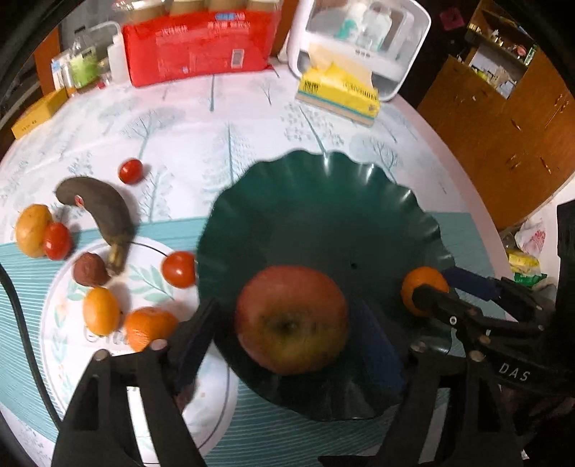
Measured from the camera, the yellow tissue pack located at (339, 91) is 0.28 m away.
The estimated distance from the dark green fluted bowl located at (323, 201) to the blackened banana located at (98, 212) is 0.21 m.
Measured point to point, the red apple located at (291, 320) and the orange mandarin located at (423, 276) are 0.13 m apart.
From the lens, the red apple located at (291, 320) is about 0.10 m away.
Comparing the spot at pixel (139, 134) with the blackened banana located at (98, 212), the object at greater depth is the spot at pixel (139, 134).
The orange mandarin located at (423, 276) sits 0.16 m from the camera.
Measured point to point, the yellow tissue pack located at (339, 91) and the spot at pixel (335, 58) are 0.08 m apart.
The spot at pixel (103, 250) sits 0.15 m from the camera.
